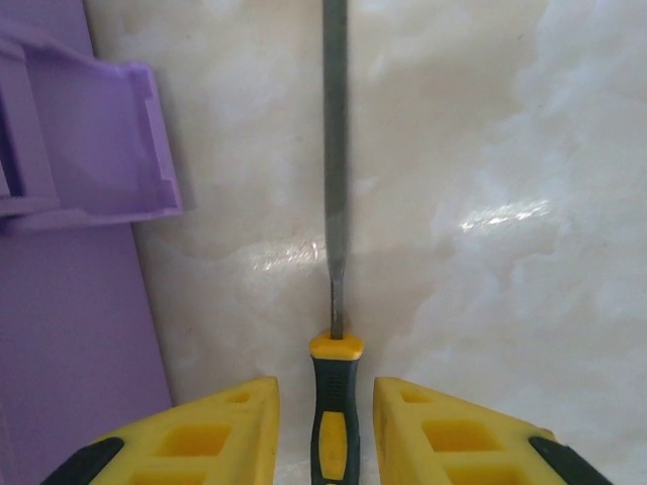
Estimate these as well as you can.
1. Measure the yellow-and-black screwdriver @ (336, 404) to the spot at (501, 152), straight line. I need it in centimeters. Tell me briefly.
roughly 9.2 centimeters
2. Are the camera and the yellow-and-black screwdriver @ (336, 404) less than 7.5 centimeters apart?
Nope
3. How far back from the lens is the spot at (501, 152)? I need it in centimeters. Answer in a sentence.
It's roughly 11.7 centimeters from the lens.
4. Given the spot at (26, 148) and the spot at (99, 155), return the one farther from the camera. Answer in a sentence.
The spot at (99, 155) is the more distant one.
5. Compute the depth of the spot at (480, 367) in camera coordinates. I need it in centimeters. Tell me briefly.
12.6 centimeters, roughly.
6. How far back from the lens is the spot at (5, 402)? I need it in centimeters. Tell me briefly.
Estimated at 7.9 centimeters.
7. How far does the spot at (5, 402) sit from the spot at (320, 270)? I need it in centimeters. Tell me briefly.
Estimated: 8.5 centimeters.
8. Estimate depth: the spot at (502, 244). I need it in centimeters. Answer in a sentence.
I'd say 12.0 centimeters.
